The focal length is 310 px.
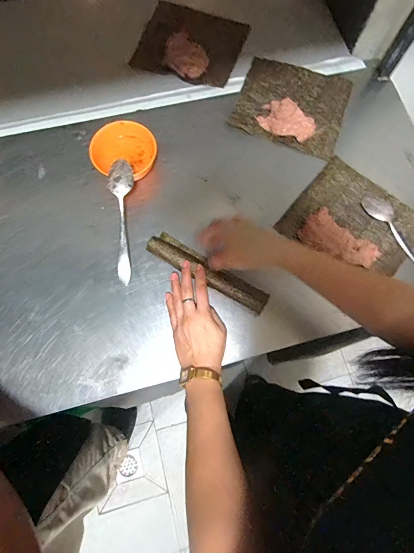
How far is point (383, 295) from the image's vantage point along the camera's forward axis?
0.354 metres

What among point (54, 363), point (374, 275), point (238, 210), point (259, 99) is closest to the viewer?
point (374, 275)

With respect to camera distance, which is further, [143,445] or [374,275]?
[143,445]

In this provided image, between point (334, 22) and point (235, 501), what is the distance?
31.70 inches

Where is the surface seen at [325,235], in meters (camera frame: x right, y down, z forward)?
(0.189, -0.066, 0.501)

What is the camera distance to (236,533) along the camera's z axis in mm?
271

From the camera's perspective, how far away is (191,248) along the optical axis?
0.515m

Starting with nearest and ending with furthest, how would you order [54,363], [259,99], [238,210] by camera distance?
[54,363] < [238,210] < [259,99]

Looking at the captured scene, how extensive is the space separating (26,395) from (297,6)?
2.744 feet

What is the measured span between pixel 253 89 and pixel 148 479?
1.275 meters

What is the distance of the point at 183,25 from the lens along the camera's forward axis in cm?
61.8

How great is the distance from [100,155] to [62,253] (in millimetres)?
172

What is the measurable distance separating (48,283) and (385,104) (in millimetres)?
692

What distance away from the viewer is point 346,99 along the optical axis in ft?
1.964

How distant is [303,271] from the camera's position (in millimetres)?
391

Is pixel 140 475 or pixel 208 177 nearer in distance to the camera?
pixel 208 177

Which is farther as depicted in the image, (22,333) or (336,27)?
(336,27)

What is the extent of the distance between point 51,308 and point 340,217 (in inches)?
19.49

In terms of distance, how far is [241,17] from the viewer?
654mm

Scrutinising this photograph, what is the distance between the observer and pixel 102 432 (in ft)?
2.560

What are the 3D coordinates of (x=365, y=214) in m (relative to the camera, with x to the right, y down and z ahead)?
(0.270, -0.106, 0.531)

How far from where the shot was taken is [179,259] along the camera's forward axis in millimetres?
489

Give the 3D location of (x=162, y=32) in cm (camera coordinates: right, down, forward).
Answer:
(-8.8, -48.0, 61.5)
